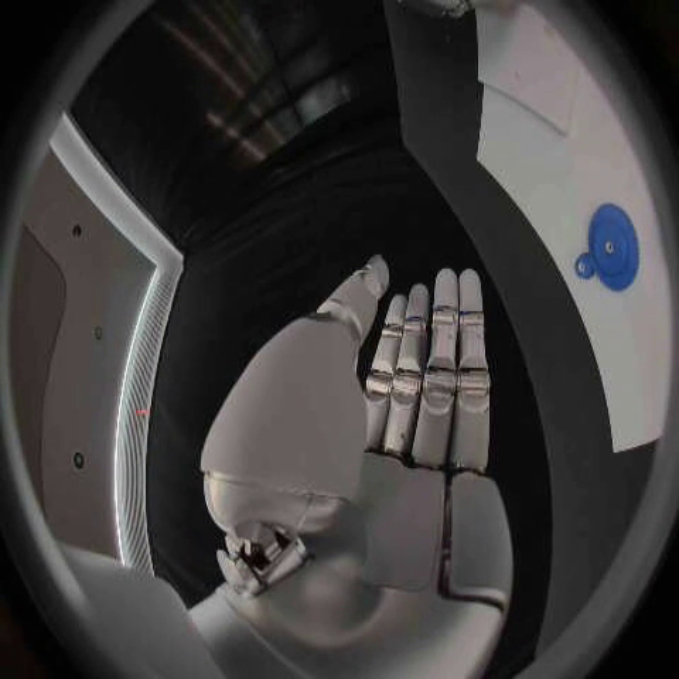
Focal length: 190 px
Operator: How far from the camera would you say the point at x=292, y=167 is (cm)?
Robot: Around 103.7 centimetres.
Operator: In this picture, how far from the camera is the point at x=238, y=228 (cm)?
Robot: Approximately 107.8 centimetres.
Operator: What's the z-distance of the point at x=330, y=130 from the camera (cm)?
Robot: It's roughly 93.0 centimetres from the lens.
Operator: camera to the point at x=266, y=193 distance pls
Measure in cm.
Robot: The camera is 106.9 centimetres from the point at x=266, y=193.
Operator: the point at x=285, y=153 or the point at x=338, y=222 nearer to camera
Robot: Should be the point at x=338, y=222.
